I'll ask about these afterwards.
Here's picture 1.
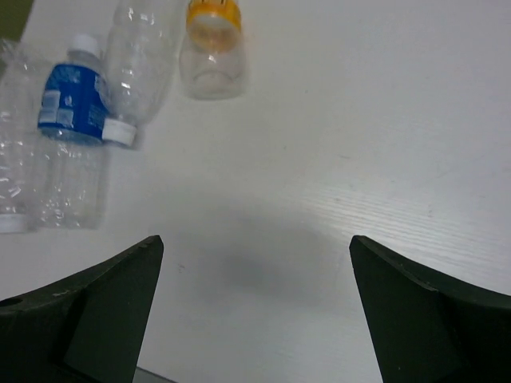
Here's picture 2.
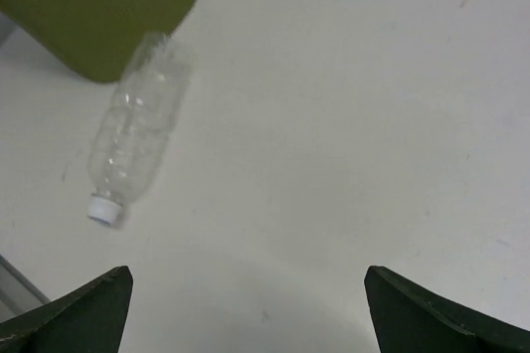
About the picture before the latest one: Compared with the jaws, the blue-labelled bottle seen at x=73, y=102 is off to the left.
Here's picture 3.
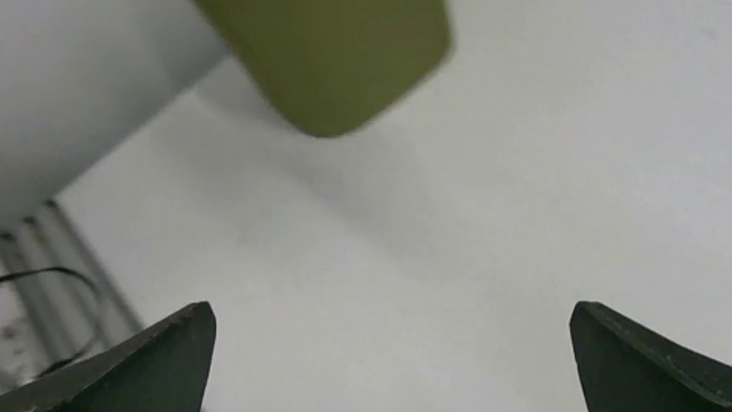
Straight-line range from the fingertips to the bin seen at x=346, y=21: 0.409 m.
